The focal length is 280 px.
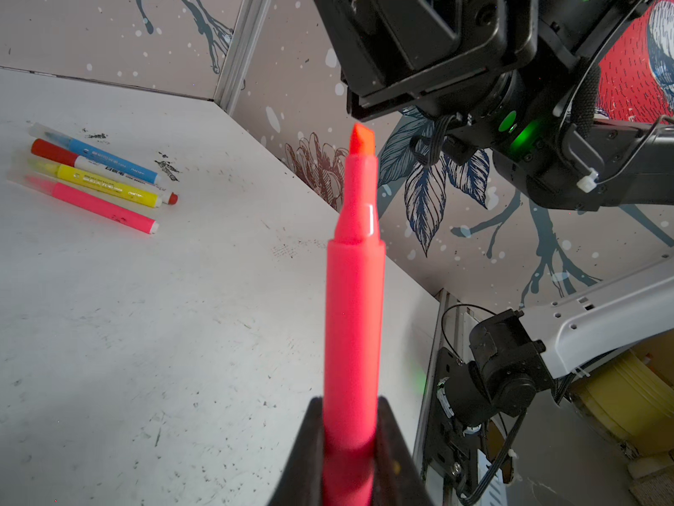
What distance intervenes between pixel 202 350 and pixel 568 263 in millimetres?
650

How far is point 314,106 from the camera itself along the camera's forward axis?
0.669 m

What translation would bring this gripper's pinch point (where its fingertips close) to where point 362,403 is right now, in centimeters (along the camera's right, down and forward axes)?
(0.3, -1.6, -2.8)

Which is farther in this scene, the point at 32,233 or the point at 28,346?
the point at 32,233

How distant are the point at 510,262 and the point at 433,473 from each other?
0.435m

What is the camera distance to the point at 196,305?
307 millimetres

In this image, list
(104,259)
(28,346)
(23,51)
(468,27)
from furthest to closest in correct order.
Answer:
(23,51) → (104,259) → (28,346) → (468,27)

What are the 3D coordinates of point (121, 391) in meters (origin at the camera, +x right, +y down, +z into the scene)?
(-0.164, 0.099, 0.225)

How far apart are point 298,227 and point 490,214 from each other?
0.395m

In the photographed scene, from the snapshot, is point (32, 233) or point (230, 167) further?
point (230, 167)

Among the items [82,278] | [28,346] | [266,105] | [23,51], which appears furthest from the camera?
[266,105]

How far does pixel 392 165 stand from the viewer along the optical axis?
632 mm

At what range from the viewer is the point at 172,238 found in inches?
13.82

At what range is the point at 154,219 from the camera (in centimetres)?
35.8

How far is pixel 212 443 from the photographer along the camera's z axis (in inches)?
9.20

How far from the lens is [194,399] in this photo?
24.8 centimetres

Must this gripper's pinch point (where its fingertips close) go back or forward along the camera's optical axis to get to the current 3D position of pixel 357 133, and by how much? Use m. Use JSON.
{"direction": "back", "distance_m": 0.027}

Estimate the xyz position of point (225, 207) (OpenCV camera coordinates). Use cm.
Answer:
(-17.3, -6.6, 44.7)

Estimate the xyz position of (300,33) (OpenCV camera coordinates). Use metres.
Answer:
(-0.080, -0.459, 0.630)

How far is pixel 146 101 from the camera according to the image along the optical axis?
0.534 m

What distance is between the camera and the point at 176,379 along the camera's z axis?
25.1cm

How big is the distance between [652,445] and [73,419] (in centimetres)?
90.6

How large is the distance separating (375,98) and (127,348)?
267mm

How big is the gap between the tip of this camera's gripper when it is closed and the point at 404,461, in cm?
3.7

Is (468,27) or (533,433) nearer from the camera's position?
(468,27)

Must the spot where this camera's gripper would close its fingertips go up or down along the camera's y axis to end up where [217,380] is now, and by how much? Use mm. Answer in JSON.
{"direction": "down", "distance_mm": 60}

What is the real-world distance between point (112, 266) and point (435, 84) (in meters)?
0.322
